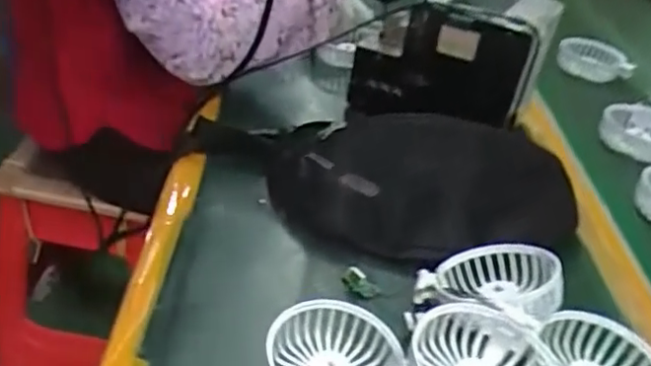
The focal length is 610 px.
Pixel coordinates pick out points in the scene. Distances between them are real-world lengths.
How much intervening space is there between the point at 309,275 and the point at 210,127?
210 millimetres

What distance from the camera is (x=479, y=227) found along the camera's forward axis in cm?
57.4

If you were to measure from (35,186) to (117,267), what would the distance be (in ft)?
1.653

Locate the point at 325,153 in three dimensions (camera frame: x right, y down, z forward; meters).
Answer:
(-0.001, -0.028, 0.581)

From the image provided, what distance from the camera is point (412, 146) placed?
0.543 m

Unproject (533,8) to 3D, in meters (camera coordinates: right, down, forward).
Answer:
(0.210, -0.179, 0.653)

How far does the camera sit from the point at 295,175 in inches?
23.59

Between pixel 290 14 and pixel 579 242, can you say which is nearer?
pixel 579 242

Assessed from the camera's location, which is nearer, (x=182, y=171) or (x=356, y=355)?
(x=356, y=355)

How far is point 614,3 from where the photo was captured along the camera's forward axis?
49.61 inches

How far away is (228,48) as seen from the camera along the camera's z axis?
69.0 centimetres

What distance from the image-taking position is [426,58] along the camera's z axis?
0.662 meters

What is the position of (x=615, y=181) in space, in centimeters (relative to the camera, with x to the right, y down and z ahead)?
(32.5, -0.3, 73.4)

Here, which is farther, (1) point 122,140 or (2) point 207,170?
(1) point 122,140

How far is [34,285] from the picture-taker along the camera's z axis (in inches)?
55.65

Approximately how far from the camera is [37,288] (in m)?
1.416

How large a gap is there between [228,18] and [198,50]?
0.267ft

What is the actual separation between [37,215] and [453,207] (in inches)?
27.33

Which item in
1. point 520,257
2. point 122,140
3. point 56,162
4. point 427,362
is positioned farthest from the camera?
point 56,162

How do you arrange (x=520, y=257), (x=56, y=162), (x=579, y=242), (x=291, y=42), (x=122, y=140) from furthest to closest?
(x=56, y=162) > (x=122, y=140) > (x=291, y=42) > (x=579, y=242) > (x=520, y=257)

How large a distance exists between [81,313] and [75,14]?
0.880 metres

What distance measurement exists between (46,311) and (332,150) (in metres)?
1.158

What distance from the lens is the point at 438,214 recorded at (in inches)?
21.73
